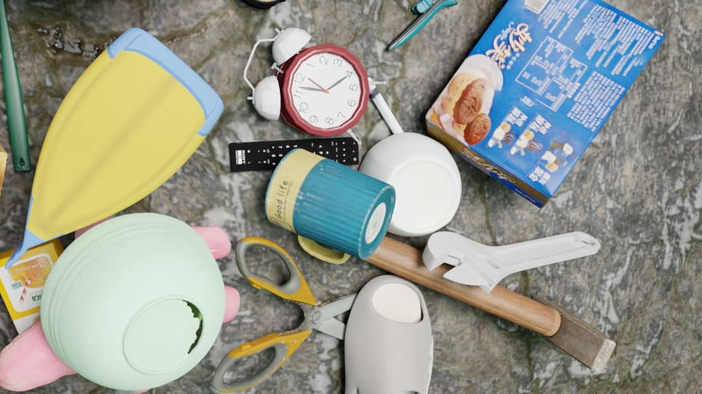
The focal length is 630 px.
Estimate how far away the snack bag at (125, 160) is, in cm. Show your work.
Opposite edges: (186, 65), (7, 268)
Actual size parallel to the image plane: about 23.5 cm
Size in pixels = sqrt((186 - 7)^2 + (268 - 65)^2) = 271 px
Depth = focal length * actual size / size in pixels = 630 * 23.5 / 271 = 54.6 cm
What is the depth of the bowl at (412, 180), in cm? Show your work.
Opposite edges: (392, 134), (437, 230)
Actual size parallel to the image plane: about 11.4 cm
Size in pixels = sqrt((437 - 392)^2 + (230 - 134)^2) = 106 px
Depth = focal length * actual size / size in pixels = 630 * 11.4 / 106 = 67.8 cm
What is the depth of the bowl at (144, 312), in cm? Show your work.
Opposite edges: (40, 301), (226, 301)
Actual size parallel to the image plane: about 14.9 cm
Size in pixels = 226 - 40 = 186 px
Depth = focal length * actual size / size in pixels = 630 * 14.9 / 186 = 50.5 cm
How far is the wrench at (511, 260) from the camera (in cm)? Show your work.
Opposite edges: (422, 252), (596, 252)
Actual size parallel to the image plane: about 19.9 cm
Size in pixels = 596 - 422 = 174 px
Depth = focal length * actual size / size in pixels = 630 * 19.9 / 174 = 72.1 cm
